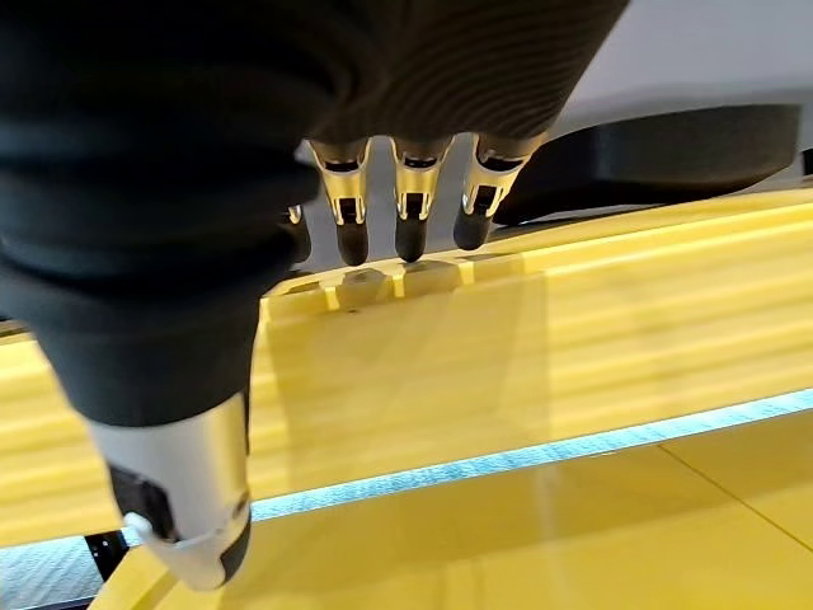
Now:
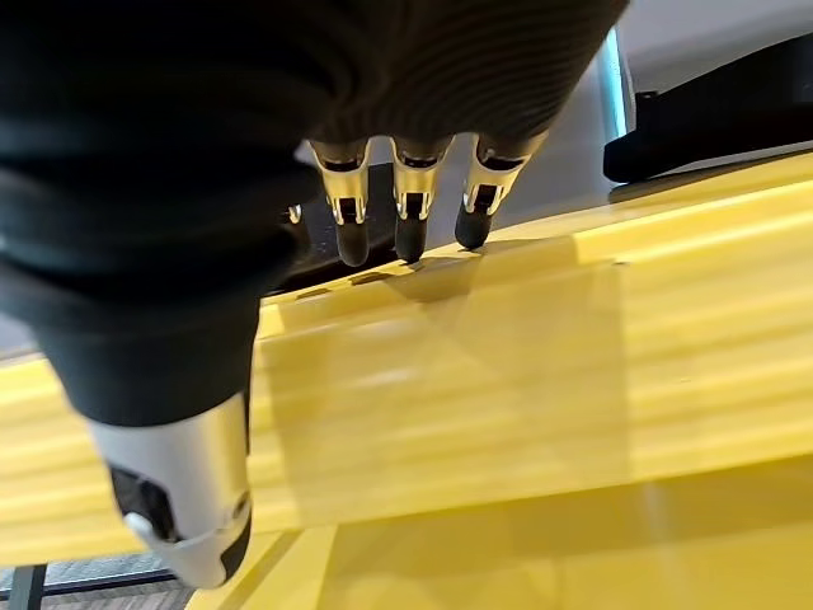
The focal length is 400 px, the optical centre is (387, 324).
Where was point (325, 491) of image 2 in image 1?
hidden
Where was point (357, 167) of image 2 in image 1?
on the gripper
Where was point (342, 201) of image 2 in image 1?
on the gripper
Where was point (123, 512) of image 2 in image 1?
on the gripper
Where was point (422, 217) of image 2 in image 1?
on the gripper
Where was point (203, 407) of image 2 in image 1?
on the gripper
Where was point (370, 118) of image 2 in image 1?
on the gripper
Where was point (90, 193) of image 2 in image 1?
on the gripper
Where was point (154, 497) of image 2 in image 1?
on the gripper
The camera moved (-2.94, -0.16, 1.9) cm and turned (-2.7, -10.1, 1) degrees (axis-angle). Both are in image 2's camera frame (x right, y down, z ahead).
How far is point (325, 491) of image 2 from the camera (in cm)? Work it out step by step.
Same point in image 1: hidden, so can't triangulate
Depth by eye ≈ 11.8 cm
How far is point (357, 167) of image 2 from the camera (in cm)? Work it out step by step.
Same point in image 1: it moves with the camera, so can't triangulate
Depth by eye ≈ 13.9 cm
